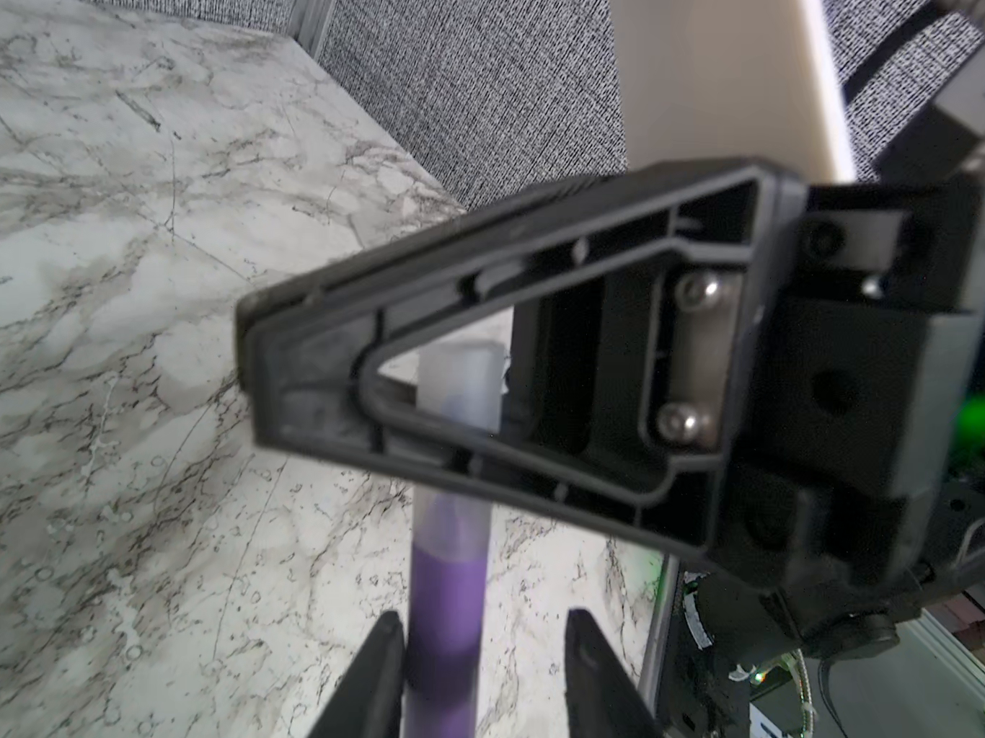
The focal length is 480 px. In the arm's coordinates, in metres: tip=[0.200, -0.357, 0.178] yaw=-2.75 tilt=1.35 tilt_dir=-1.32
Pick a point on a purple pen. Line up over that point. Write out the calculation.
Purple pen: pixel (443, 624)
Going straight down, the gripper lands: below the picture
Offset right in the picture ≈ -0.012 m
Offset up in the picture ≈ -0.004 m
Picture right, in the arm's axes = (cos(yaw), sin(yaw)) = (cos(-2.75), sin(-2.75)) = (-0.924, -0.382)
Picture up, in the arm's axes = (-sin(yaw), cos(yaw)) = (0.382, -0.924)
Move = offset right × picture right + offset up × picture up = -0.012 × (-0.924, -0.382) + (-0.004) × (0.382, -0.924) = (0.010, 0.008) m
Goal = tip + move = (0.200, -0.357) + (0.010, 0.008) = (0.210, -0.349) m
Length of the move = √(0.010² + 0.008²) = 0.013 m
Already lined up (within 0.02 m)? 0.013 < 0.02, so yes
